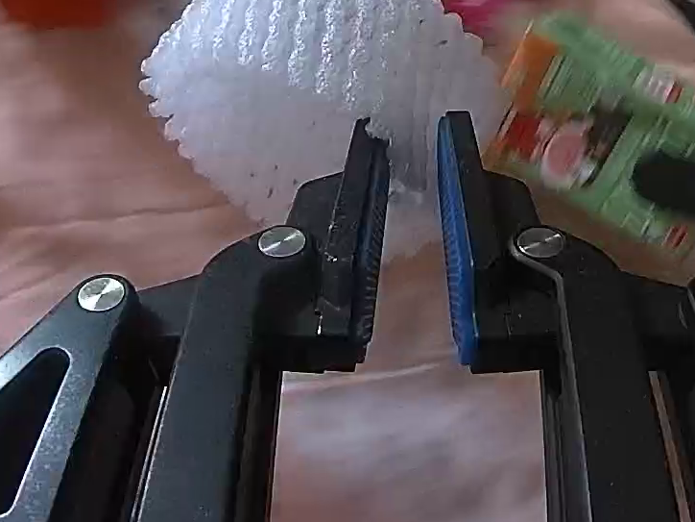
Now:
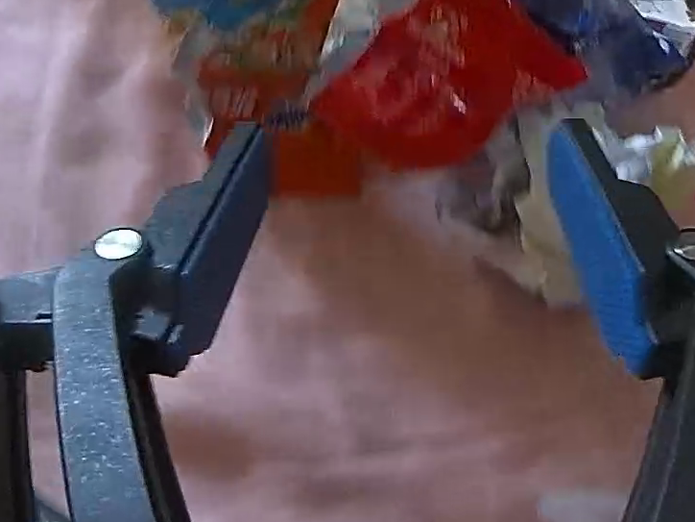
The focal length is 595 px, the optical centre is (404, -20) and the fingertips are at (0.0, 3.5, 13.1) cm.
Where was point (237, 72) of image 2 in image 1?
out of view
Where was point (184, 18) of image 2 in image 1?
out of view
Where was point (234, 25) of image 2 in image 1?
out of view
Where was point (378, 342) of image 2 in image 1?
[114, 132]
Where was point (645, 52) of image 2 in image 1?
out of view
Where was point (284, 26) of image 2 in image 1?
out of view
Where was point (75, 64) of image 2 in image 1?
out of view
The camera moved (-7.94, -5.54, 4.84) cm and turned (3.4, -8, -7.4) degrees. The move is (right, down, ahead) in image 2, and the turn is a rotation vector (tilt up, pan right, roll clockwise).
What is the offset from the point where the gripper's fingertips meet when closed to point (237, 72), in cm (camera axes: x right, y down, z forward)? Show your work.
Match in image 1: out of view, so can't triangulate
Depth by eye ~ 18.1 cm
Right of the camera ~ -5.3 cm
Down from the camera ~ 2.9 cm
From the fingertips = (right, down, depth) - fingertips = (-5.3, 2.9, 18.1) - (0.0, 3.5, 13.1) = (-5.3, -0.6, 5.0) cm
Between the fingers? no
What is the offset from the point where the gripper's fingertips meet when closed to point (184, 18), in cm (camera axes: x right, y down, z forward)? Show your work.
Match in image 1: out of view, so can't triangulate
Depth by eye ~ 18.7 cm
Right of the camera ~ -7.3 cm
Down from the camera ~ 1.3 cm
From the fingertips = (right, down, depth) - fingertips = (-7.3, 1.3, 18.7) - (0.0, 3.5, 13.1) = (-7.3, -2.2, 5.6) cm
Between the fingers? no
